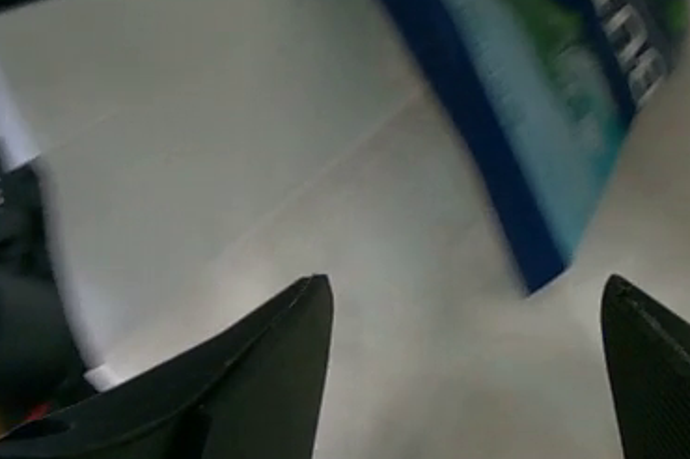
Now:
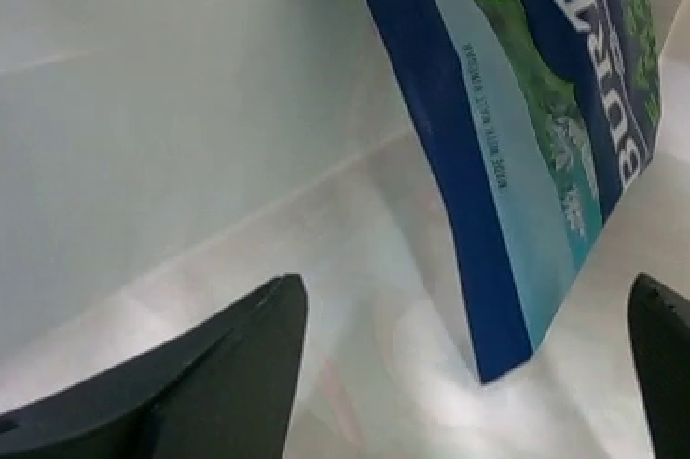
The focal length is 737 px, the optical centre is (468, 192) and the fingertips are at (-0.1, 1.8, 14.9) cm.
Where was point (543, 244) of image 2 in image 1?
[563, 168]
